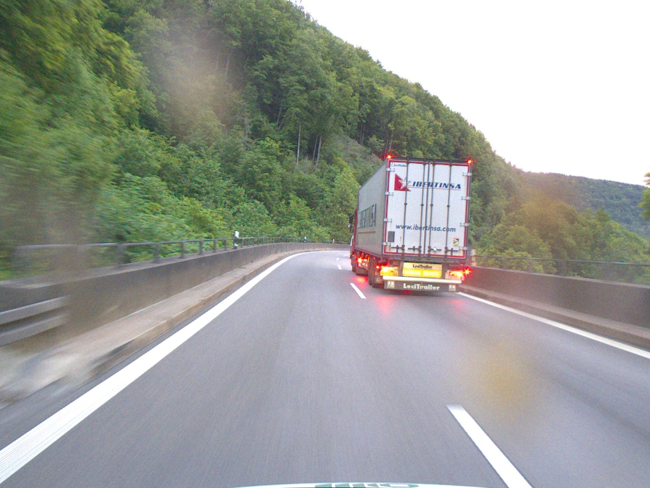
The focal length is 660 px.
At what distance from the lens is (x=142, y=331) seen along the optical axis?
928cm

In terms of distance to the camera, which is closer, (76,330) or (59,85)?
(76,330)

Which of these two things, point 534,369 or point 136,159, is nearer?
point 534,369

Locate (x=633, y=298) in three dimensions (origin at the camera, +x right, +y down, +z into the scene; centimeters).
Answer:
(578, 97, 1222)

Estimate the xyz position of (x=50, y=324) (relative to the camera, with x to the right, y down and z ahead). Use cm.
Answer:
(-302, 84, 727)

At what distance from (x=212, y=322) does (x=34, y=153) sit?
21.0 ft

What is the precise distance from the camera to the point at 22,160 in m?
13.9

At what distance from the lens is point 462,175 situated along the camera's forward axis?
1868 centimetres

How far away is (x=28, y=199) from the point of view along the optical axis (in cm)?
1485

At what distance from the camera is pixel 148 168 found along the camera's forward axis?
147 feet

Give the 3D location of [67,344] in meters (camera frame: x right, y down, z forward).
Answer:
(-3.09, 1.15, 7.93)

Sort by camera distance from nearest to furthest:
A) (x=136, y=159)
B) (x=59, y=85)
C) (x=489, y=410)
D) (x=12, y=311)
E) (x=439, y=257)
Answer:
(x=489, y=410) → (x=12, y=311) → (x=439, y=257) → (x=59, y=85) → (x=136, y=159)

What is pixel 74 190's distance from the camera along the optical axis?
16.2 m

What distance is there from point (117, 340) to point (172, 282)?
529 centimetres

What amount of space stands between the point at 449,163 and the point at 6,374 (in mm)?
14169

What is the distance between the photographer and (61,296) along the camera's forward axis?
7796mm

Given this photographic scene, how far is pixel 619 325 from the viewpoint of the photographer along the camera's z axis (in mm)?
11876

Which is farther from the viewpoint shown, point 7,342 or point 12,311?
point 12,311

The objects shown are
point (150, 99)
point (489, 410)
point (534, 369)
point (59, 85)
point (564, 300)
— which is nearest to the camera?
point (489, 410)

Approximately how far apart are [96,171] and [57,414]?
12.5m

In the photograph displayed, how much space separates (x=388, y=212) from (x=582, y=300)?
5.81 meters

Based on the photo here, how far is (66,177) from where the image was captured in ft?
56.6

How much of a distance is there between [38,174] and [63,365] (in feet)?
29.3
